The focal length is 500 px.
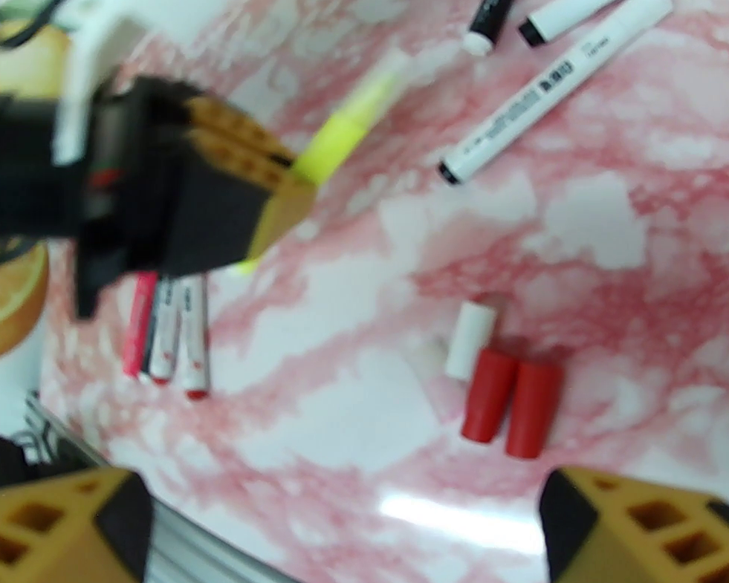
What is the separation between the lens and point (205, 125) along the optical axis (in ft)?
0.585

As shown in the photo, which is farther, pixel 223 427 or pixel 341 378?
pixel 223 427

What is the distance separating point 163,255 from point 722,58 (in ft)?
0.812

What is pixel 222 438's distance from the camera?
1.010 ft

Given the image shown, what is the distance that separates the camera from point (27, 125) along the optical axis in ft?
0.440

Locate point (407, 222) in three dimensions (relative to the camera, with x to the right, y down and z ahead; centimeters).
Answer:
(2.1, -3.4, 24.5)

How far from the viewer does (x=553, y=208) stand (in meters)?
0.198

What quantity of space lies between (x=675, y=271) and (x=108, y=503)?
0.633ft

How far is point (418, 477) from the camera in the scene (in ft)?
0.716

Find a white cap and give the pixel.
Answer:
(470, 339)

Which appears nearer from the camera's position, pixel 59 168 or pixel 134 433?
pixel 59 168

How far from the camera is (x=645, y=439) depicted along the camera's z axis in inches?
6.28

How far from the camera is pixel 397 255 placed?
0.246m

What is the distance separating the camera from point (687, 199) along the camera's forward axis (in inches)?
6.32

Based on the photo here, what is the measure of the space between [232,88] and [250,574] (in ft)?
1.196

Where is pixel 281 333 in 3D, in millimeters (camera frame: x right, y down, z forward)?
(-48, 25, 288)

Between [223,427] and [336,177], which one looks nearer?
[336,177]

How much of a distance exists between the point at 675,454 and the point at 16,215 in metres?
0.255
